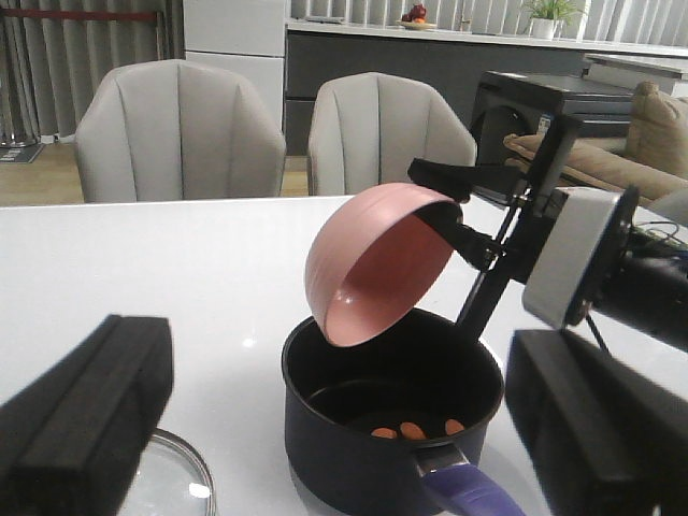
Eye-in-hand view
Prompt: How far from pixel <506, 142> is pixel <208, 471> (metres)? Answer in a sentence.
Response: The estimated distance from pixel <506, 142> to pixel <208, 471> is 1.783 metres.

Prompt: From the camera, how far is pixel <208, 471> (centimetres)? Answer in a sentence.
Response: From the viewpoint of this photo, pixel <208, 471> is 39.8 centimetres away.

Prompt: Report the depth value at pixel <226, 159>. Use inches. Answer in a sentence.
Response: The z-distance from the camera to pixel <226, 159> is 53.3 inches.

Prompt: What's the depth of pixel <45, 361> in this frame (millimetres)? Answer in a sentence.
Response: From the lens, pixel <45, 361> is about 510 millimetres away.

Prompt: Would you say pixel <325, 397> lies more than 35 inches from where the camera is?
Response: nope

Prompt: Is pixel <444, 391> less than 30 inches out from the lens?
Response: yep

